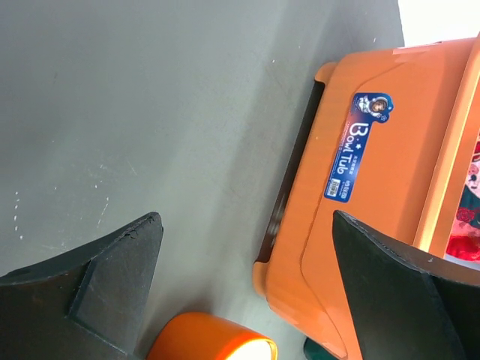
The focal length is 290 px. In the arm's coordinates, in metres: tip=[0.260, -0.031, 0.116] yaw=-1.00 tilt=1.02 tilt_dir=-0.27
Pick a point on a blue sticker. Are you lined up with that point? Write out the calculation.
Blue sticker: pixel (370, 108)
Spot straight below the gripper: (137, 184)
Gap right in the image ≈ 0.215 m
Gap up in the image ≈ 0.050 m
Image right, in the arm's axes = (cos(yaw), sin(yaw)) = (cos(-1.00), sin(-1.00)) = (0.540, -0.841)
Image up, in the arm's axes = (-sin(yaw), cos(yaw)) = (0.841, 0.540)
Move = gap right × image right + gap up × image up = 0.215 × (0.540, -0.841) + 0.050 × (0.841, 0.540) = (0.158, -0.154) m
Goal = tip + move = (0.260, -0.031) + (0.158, -0.154) = (0.418, -0.185) m
Distance to move = √(0.158² + (-0.154)²) = 0.221 m
Lined up (within 0.02 m)? 0.221 ≥ 0.02, so no
